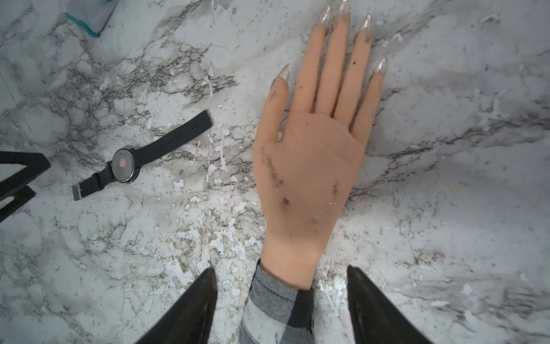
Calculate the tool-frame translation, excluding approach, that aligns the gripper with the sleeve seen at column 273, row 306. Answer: Shift 0.3cm left and 5.4cm down.
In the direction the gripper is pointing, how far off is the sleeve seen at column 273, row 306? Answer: 2.0cm along the approach axis.
